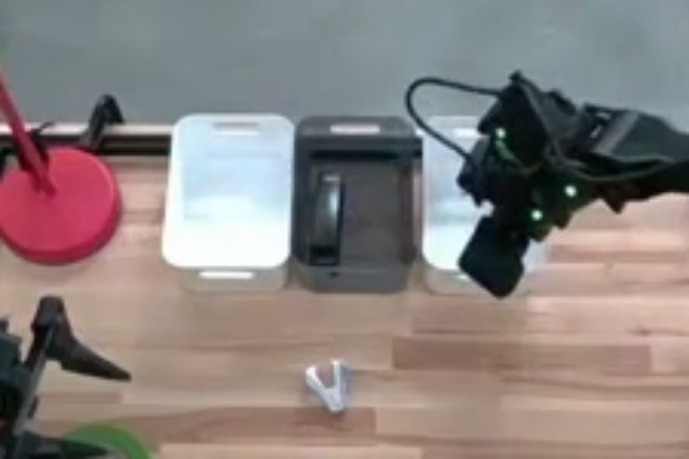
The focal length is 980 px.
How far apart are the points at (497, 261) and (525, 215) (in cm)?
5.4
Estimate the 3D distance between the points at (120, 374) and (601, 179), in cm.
46.2
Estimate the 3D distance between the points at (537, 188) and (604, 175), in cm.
10.9
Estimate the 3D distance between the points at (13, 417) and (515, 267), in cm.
49.6
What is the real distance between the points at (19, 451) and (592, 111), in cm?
59.2
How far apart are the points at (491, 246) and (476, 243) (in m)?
0.015
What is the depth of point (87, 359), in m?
0.892
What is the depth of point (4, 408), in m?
0.857
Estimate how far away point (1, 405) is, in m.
0.851
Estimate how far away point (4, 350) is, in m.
0.816
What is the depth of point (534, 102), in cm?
87.8
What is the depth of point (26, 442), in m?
0.836
